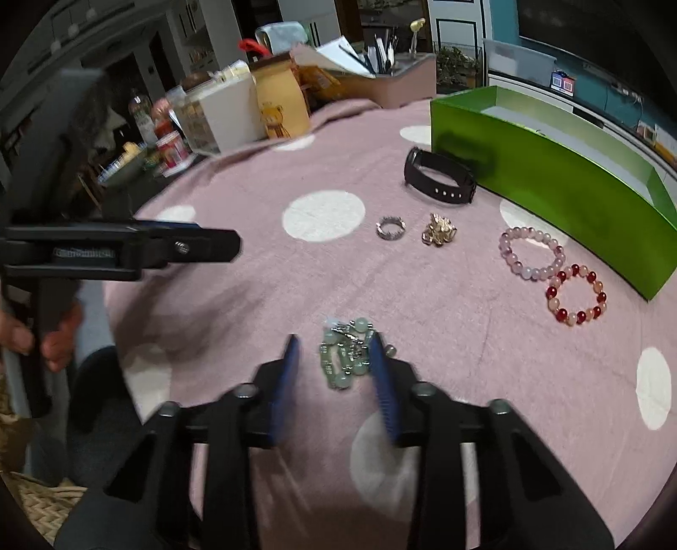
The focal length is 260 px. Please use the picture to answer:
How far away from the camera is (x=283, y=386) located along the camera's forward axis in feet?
0.28

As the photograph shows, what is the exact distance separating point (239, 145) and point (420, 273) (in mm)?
358

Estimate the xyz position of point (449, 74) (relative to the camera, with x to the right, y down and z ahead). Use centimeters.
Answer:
(81.3, -141.9, 130.4)

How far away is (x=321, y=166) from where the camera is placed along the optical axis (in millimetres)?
274

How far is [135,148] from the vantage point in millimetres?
481

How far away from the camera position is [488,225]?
7.05 inches

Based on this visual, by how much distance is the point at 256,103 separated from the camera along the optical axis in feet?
1.10

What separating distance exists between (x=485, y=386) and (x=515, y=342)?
3.4 centimetres

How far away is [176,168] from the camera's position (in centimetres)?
40.2

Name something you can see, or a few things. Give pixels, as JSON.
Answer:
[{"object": "open green box", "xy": [549, 178]}, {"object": "gold ring", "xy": [438, 229]}, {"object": "pink bead bracelet", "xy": [532, 251]}, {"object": "red bead bracelet", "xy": [576, 294]}, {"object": "black watch", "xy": [440, 178]}, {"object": "green bead bracelet", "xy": [345, 356]}]

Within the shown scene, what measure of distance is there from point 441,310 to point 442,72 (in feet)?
6.56

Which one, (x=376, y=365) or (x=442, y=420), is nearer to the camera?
(x=442, y=420)

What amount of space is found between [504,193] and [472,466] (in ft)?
0.71

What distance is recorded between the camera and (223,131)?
33.2cm

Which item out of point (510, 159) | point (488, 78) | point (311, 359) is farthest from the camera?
point (488, 78)

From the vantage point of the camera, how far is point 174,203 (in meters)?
0.29

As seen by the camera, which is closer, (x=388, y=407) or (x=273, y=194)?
(x=388, y=407)

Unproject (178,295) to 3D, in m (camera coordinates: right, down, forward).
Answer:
(-0.129, 0.017, 0.187)
